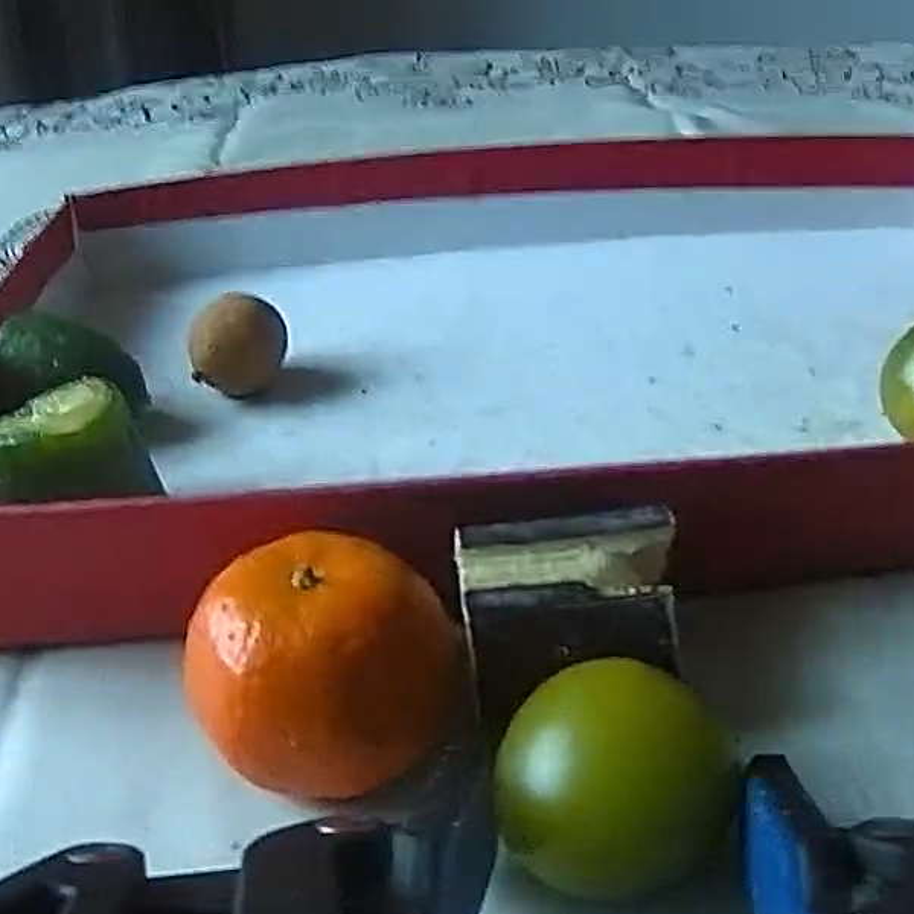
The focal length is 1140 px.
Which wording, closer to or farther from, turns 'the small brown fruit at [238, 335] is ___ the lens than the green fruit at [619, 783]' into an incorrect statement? closer to
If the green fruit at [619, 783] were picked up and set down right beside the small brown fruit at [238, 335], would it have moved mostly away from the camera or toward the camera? away from the camera
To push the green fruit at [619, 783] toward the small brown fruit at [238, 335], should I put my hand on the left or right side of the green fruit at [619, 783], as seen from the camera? right
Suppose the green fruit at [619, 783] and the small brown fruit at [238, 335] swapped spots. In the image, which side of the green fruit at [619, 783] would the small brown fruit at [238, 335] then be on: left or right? right
